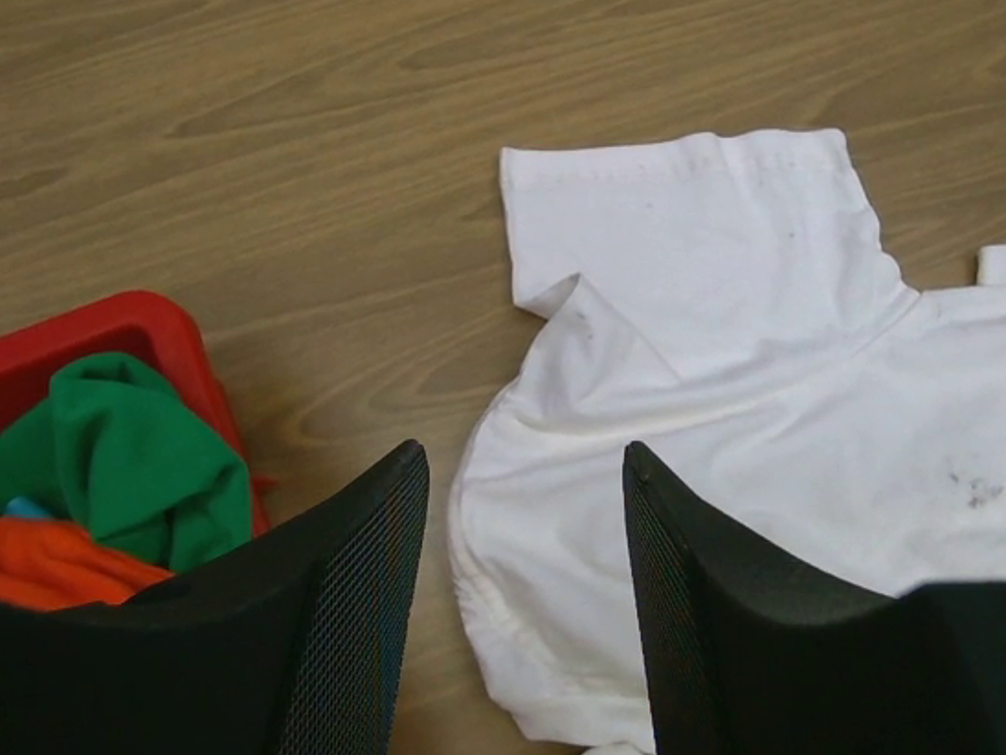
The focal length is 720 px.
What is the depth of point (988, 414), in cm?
33.2
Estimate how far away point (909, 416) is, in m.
0.33
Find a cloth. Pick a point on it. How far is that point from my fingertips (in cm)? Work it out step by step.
Where the fingertips would meet: pixel (521, 459), depth ≈ 14.9 cm
Cloth: pixel (112, 452), depth ≈ 21.7 cm
Forward = object depth − fingertip depth = 21.7 − 14.9 = 6.8 cm
Right of the fingertips ≈ -12.8 cm
Down from the fingertips ≈ 0.7 cm
Straight-line distance = √(forward² + right² + down²) = √(6.8² + (-12.8)² + 0.7²) = 14.5 cm
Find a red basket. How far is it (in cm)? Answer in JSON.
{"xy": [6, 370], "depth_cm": 25.1}
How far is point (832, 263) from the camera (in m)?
0.35
